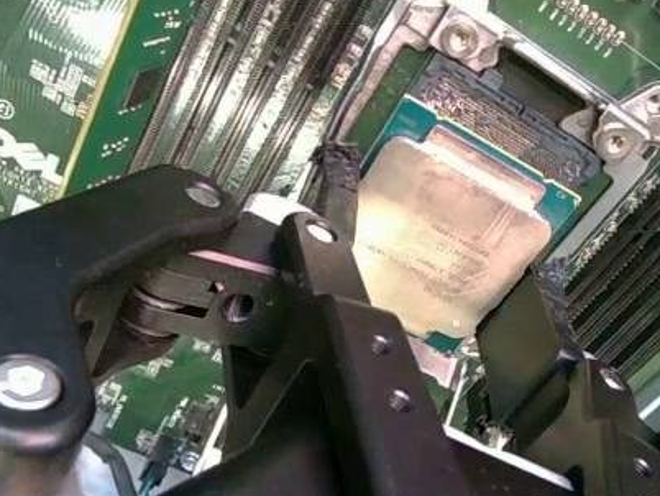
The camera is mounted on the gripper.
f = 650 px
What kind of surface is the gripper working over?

It is working over a green computer circuit board.

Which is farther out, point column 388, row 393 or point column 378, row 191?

point column 378, row 191

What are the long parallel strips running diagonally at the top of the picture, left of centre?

Memory module slots

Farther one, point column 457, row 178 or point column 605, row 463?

point column 457, row 178

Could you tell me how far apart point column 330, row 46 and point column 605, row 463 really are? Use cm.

11.0

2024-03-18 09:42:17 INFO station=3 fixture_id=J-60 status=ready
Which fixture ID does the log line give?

J-60

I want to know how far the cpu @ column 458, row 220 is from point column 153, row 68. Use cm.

7.5

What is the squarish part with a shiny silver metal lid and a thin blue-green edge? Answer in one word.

Processor

